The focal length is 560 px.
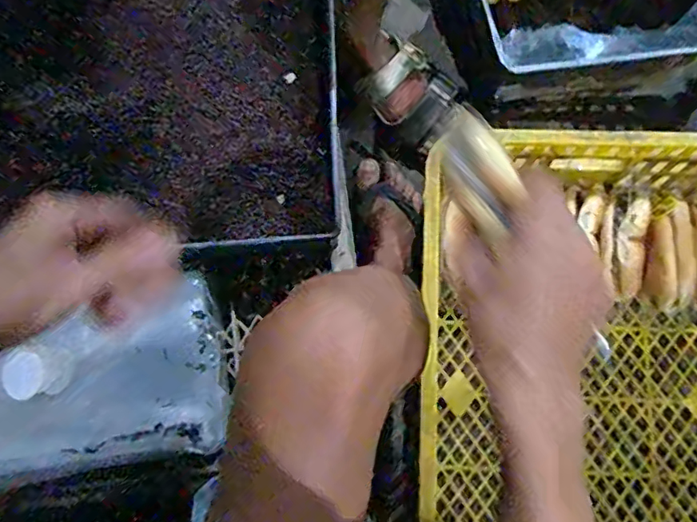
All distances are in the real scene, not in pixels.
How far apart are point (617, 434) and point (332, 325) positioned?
55.2 centimetres

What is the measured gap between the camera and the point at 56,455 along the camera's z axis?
0.48 m

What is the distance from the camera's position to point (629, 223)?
0.68 metres

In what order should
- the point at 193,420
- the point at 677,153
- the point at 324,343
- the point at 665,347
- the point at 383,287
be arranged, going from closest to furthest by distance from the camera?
the point at 324,343
the point at 383,287
the point at 193,420
the point at 677,153
the point at 665,347

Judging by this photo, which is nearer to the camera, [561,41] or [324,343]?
[324,343]

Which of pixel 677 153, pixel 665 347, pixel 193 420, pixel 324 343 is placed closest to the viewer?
pixel 324 343

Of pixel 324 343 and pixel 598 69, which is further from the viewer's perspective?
pixel 598 69

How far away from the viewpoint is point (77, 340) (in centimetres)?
48.9

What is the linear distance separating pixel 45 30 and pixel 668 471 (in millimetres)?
887

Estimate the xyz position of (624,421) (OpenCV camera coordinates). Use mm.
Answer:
(356, 206, 718)

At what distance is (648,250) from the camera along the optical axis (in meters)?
0.71

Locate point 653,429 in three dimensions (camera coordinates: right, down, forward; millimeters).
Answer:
(390, 215, 713)

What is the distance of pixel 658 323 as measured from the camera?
2.396ft

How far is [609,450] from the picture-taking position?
2.334 ft

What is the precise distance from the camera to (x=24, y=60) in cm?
59.2

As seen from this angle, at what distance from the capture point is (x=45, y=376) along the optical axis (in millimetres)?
484

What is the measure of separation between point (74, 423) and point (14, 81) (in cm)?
36.6

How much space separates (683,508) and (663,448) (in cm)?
7.2

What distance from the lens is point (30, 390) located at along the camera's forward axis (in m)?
0.48

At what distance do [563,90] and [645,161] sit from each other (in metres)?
0.15

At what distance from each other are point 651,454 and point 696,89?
0.50 meters

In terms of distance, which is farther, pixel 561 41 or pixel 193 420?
pixel 561 41

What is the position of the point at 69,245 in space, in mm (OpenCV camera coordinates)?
(-145, -8, 293)
